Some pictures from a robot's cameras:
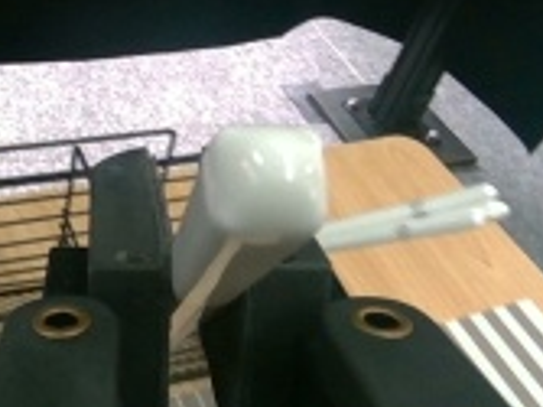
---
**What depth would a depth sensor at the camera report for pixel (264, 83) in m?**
Pixel (264, 83) sits about 1.81 m away.

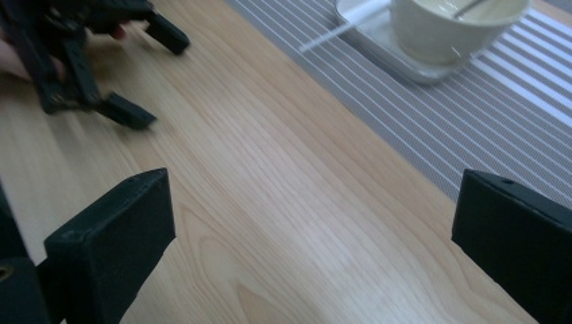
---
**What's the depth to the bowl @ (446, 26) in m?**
Close to 0.24 m.

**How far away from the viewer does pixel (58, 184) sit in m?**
The depth is 0.23 m.

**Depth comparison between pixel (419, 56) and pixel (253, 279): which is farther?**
Pixel (419, 56) is the farther one.

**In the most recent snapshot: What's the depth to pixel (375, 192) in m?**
Close to 0.23 m.

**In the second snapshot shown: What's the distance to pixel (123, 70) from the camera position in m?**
Around 0.29 m.

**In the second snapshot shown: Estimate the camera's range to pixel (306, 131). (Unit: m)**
Around 0.26 m.

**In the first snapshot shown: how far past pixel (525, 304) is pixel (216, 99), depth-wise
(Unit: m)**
Approximately 1.14 m.

